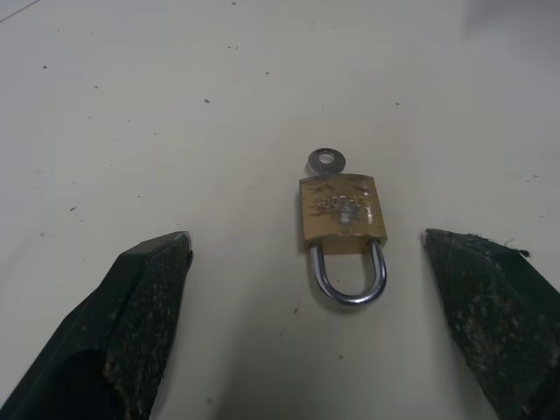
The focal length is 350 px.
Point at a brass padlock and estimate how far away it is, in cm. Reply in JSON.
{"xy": [341, 209], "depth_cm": 9.7}
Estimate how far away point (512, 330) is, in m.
0.064
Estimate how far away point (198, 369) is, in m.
0.086
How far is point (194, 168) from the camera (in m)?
0.123
